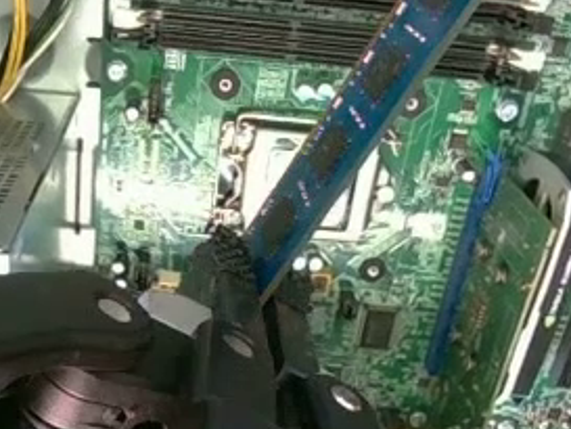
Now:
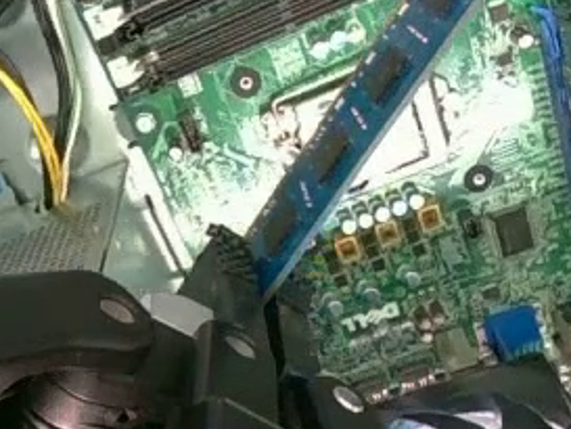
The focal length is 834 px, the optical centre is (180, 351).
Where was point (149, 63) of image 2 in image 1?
[152, 20]
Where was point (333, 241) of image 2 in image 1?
hidden
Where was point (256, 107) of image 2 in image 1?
[222, 111]
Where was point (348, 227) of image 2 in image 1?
hidden
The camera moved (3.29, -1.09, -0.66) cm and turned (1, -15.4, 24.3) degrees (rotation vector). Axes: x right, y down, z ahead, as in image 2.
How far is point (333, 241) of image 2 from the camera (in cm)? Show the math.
In image 1: hidden, so can't triangulate
Depth ~ 36.0 cm
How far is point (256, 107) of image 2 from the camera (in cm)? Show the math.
In image 1: (222, 111)
Lens distortion: small
With the camera's turn undone = (222, 111) rotated by (-1, 15.4, -24.3) degrees = (342, 75)
Disparity in x = 342 - 256 = 86 px
Pixels from centre = 342 - 180 = 162 px
Depth = (focal length * move right - pixels from centre * move ahead) / disparity = (834 * 3.29 - 162 * (-0.66)) / 86 = (2743.86 - (-106.92)) / 86 = 2850.78 / 86 = 33.1 cm
